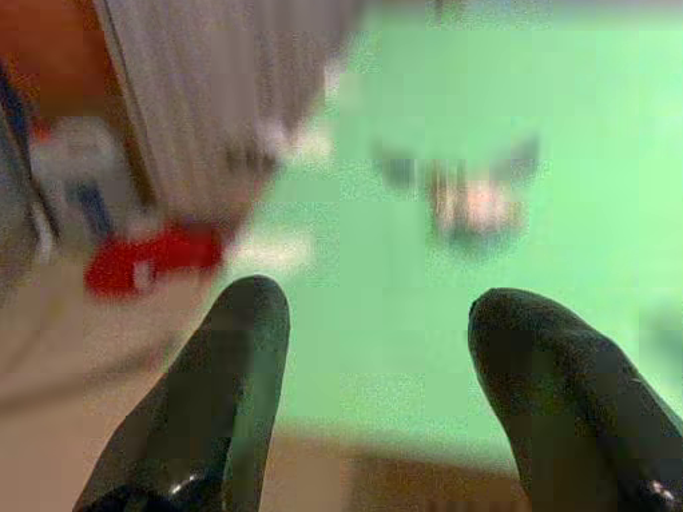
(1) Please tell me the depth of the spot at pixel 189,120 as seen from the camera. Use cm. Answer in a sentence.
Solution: In this image, the depth of the spot at pixel 189,120 is roughly 94.8 centimetres.
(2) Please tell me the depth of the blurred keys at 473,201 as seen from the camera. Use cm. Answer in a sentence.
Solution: In this image, the depth of the blurred keys at 473,201 is roughly 34.6 centimetres.
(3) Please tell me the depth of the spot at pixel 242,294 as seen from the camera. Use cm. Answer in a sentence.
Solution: In this image, the depth of the spot at pixel 242,294 is roughly 9.2 centimetres.
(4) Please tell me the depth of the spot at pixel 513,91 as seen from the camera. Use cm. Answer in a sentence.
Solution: In this image, the depth of the spot at pixel 513,91 is roughly 48.8 centimetres.
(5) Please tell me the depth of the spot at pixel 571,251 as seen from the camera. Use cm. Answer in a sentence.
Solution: In this image, the depth of the spot at pixel 571,251 is roughly 31.2 centimetres.
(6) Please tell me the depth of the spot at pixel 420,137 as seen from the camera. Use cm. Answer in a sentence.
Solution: In this image, the depth of the spot at pixel 420,137 is roughly 43.4 centimetres.
